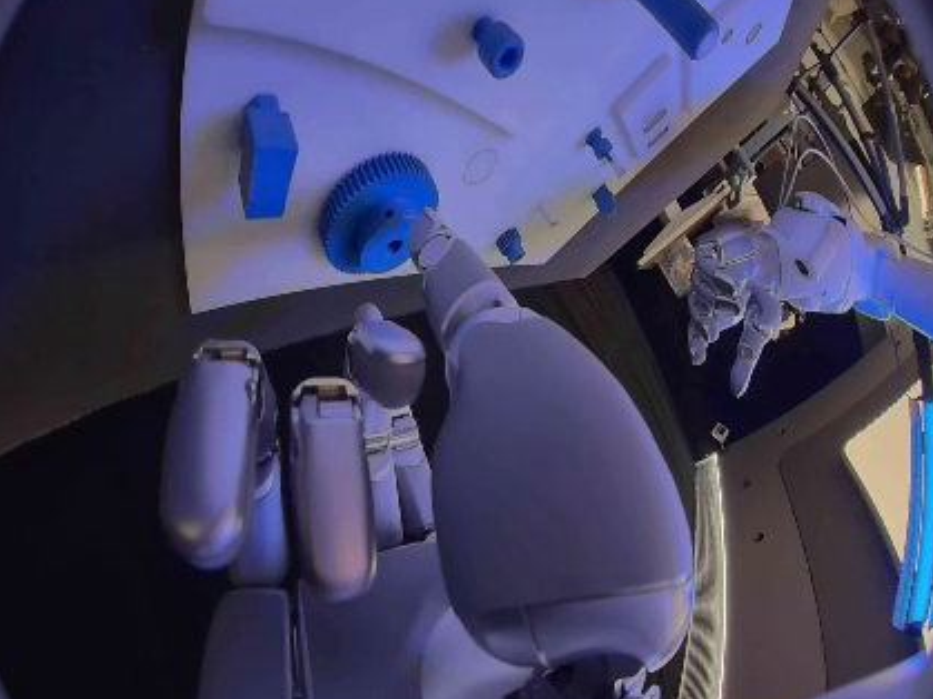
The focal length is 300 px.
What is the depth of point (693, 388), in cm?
228.1
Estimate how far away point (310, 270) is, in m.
0.152
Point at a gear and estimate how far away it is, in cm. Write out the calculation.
Position in the image: (377, 212)
Edge pixels: (343, 269), (407, 155)
Apparent size = √((407 - 343)² + (269 - 155)²) = 131 px
Real size ≈ 5.2 cm
Distance = focal length × real size / apparent size = 300 × 5.2 / 131 = 11.9 cm
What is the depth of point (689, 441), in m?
2.297
